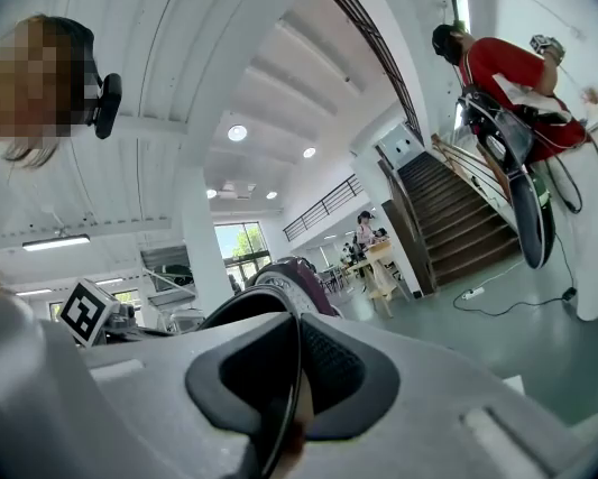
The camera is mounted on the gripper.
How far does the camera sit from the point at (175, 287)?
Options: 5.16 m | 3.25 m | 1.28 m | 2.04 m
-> 1.28 m
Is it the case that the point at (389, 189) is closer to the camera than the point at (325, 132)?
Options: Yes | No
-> Yes
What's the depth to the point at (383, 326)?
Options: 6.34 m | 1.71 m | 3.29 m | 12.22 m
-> 1.71 m
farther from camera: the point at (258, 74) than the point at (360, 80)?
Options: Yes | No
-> No
